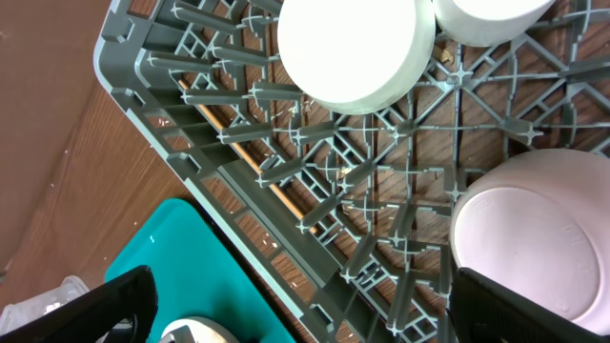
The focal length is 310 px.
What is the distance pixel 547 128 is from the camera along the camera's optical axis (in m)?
0.239

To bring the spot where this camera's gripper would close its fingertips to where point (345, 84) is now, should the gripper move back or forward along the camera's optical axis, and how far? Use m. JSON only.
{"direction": "forward", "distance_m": 0.119}

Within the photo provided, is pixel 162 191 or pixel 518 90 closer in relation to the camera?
pixel 518 90

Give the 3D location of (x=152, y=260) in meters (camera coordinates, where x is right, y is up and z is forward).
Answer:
(-0.240, -0.144, 0.492)

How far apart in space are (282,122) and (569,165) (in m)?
0.247

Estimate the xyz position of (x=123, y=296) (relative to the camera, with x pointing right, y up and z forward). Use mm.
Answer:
(-46, -32, 78)

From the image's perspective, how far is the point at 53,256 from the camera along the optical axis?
639mm

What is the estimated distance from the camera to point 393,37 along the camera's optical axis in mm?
194

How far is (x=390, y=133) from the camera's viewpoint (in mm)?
286

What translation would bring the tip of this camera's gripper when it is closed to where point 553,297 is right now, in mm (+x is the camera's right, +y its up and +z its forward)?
(139, -36, 75)

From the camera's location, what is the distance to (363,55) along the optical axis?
203 millimetres

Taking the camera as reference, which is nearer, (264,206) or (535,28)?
(535,28)

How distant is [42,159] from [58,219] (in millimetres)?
136

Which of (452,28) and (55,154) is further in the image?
(55,154)

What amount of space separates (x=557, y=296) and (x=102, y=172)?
58.3 centimetres

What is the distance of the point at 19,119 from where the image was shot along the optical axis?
436 millimetres

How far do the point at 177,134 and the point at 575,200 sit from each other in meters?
0.319

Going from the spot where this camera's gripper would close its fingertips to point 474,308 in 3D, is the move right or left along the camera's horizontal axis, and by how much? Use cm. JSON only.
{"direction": "right", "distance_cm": 4.7}

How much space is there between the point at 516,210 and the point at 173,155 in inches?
10.90

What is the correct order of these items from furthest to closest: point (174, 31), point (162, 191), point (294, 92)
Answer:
point (162, 191), point (174, 31), point (294, 92)

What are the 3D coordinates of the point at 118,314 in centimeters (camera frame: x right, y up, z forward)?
(-4.6, -3.6, 7.7)

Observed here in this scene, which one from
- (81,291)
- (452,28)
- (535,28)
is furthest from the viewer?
(81,291)

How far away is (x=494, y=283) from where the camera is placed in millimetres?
80

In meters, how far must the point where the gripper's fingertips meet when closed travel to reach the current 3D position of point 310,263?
0.216

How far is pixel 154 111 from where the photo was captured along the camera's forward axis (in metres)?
0.321

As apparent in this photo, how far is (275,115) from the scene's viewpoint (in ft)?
1.125

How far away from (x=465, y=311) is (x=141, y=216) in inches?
19.71
